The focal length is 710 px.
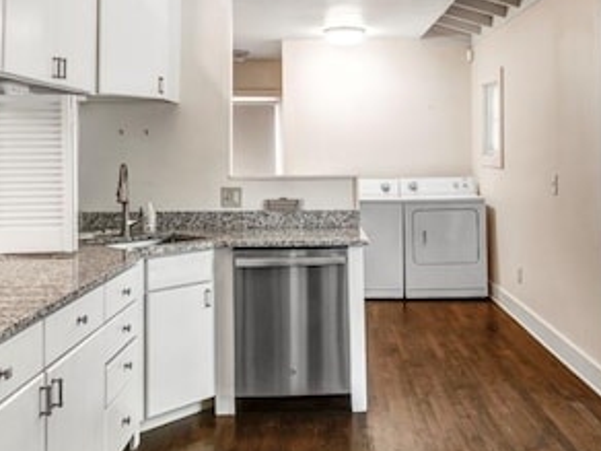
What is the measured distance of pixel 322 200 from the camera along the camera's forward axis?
155 inches

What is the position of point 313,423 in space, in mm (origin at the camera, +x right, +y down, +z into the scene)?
(71, 905, 3408)

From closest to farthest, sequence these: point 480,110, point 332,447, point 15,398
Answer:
point 15,398 < point 332,447 < point 480,110

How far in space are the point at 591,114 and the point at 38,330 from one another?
2752 millimetres

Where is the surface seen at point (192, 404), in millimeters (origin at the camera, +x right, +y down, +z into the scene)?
(-501, 832, 3498)

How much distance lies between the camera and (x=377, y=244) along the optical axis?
6.03 meters

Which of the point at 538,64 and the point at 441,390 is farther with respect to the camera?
the point at 538,64

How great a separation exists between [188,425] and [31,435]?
1.49 meters

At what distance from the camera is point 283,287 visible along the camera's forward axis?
137 inches

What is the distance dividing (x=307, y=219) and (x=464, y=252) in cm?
247

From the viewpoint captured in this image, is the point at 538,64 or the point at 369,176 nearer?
the point at 538,64

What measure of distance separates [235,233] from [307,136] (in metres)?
3.17

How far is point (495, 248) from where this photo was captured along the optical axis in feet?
19.3

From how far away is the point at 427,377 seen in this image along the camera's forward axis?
399 cm

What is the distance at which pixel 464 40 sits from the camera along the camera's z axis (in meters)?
6.64

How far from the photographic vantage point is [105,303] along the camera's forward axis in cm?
267

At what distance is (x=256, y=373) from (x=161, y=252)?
31.1 inches

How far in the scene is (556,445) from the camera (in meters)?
3.02

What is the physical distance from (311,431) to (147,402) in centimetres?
74

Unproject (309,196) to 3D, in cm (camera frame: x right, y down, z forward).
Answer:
(6, -17, 393)

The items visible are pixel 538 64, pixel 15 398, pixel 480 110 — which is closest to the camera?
pixel 15 398

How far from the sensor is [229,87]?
388 centimetres

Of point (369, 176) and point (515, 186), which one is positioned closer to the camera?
point (515, 186)
